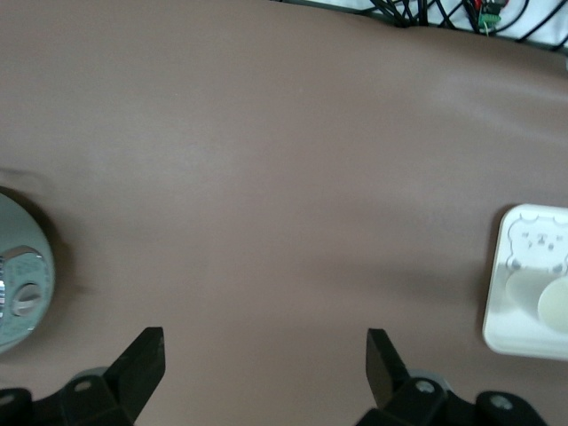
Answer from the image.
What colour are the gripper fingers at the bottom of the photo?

Black

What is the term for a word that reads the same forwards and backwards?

Such a word is called a palindrome.

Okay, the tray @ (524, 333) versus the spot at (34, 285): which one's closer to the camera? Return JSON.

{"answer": "spot at (34, 285)"}

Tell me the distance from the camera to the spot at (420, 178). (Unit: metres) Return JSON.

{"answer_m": 0.496}

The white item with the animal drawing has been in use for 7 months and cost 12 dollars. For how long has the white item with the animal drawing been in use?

It has been in use for 7 months.

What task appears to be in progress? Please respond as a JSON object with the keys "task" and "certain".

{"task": "unclear; the open gripper is above a surface with objects near the edges and is holding nothing visible", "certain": false}

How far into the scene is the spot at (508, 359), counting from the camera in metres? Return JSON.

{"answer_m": 0.521}

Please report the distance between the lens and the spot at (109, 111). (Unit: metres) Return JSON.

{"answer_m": 0.487}

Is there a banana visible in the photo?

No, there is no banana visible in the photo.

